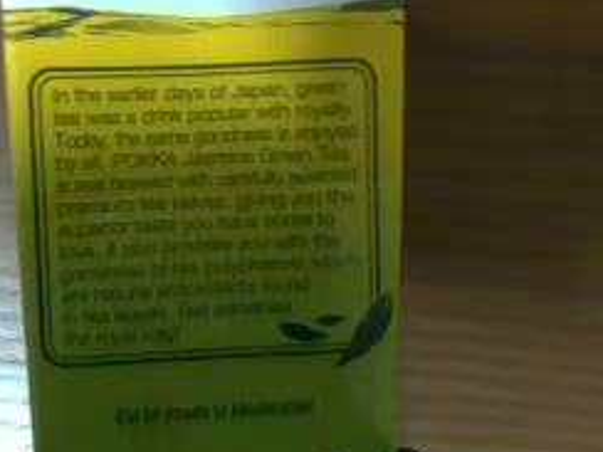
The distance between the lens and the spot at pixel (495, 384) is 5.8in.
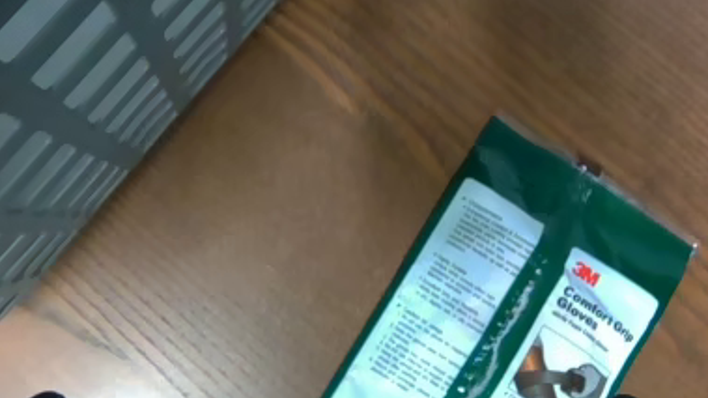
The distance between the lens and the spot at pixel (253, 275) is 12.9in.
